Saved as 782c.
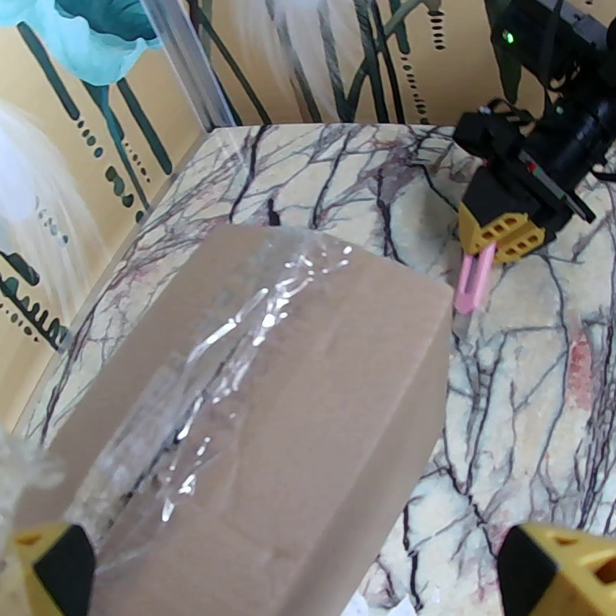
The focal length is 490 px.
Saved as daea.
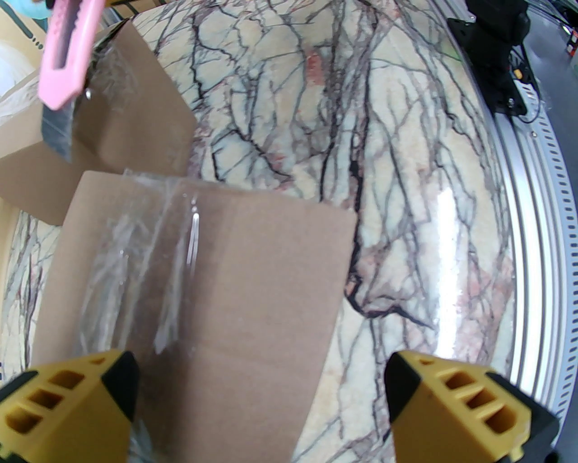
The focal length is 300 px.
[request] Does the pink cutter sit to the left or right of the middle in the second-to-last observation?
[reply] Right.
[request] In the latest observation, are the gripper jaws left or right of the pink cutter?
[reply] Right.
